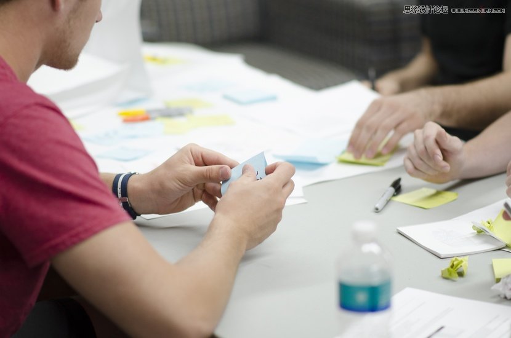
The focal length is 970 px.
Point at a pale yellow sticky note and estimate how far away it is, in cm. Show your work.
Position in the image: (426, 198)
Edges: (392, 199), (457, 196)
Size in the image = sqrt((457 - 392)^2 + (199 - 196)^2) = 65 px
True size ≈ 8.8 cm
Distance = focal length * true size / size in the image = 970 * 8.8 / 65 = 131.3 cm
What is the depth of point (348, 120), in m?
1.578
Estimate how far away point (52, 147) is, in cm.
102.4
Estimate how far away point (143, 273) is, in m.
1.030
